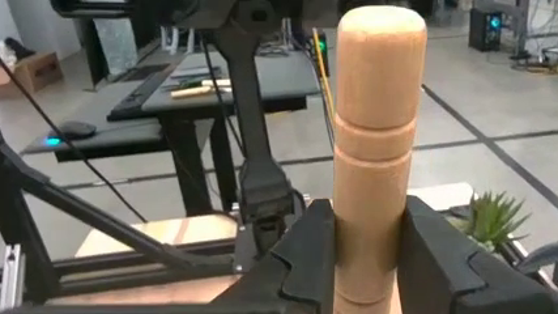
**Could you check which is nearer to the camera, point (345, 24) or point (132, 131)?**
point (345, 24)

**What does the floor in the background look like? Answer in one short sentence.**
It is a grey floor with dark lines running across it.

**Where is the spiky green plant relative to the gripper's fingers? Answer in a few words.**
Next to the right-hand finger

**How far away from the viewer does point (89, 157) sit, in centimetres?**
114.6 cm

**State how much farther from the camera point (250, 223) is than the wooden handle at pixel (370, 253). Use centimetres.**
59.9 cm

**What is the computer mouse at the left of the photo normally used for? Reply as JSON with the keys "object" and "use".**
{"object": "computer mouse", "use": "moving the pointer and clicking on a computer"}

